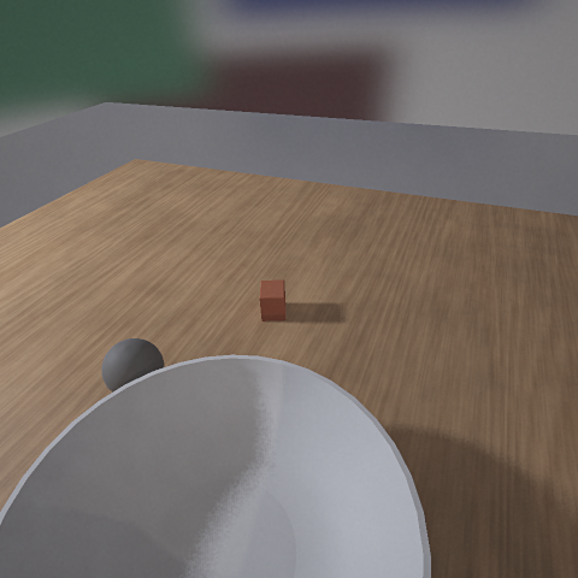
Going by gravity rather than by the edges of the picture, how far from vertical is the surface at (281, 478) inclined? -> 83°.
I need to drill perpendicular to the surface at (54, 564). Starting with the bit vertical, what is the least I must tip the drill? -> 46°.
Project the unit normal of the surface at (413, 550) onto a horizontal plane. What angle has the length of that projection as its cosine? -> 18°.
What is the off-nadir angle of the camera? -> 52°.
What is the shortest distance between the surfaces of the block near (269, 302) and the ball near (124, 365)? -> 92 mm.
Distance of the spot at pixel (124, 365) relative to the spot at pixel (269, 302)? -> 126 mm.
